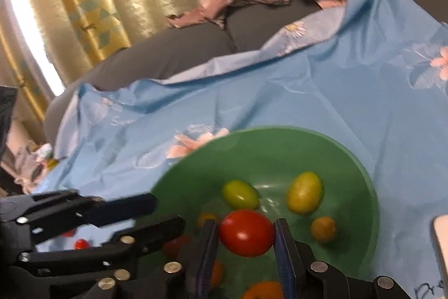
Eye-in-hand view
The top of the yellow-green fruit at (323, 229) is 25mm above the table.
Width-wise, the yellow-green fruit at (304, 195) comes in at 35mm.
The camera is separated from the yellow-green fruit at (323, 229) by 189mm.
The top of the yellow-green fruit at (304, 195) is 37mm above the table.
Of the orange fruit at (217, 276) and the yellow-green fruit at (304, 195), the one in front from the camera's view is the orange fruit.
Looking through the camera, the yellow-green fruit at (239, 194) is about 245mm away.
